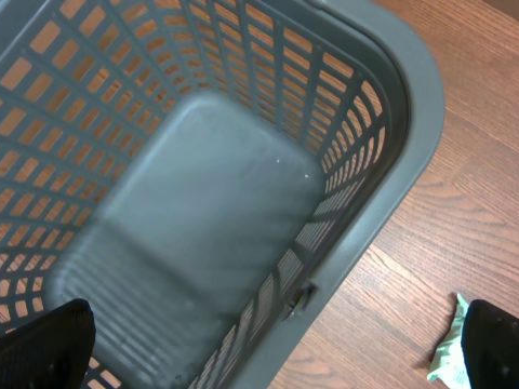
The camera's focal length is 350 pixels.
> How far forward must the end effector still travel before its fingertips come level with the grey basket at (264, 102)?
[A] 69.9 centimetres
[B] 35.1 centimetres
[B]
